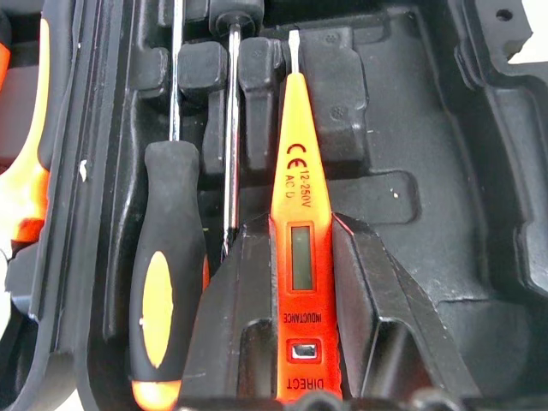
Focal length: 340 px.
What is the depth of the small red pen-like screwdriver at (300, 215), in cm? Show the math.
Actual size: about 1.6 cm
Endpoints: (271, 217), (331, 214)
Apparent size = sqrt((331 - 271)^2 + (217 - 214)^2) = 60 px
Depth = focal length * actual size / apparent size = 340 * 1.6 / 60 = 9.1 cm
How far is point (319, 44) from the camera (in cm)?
11.6
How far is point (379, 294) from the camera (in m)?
0.064
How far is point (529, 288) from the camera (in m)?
0.091
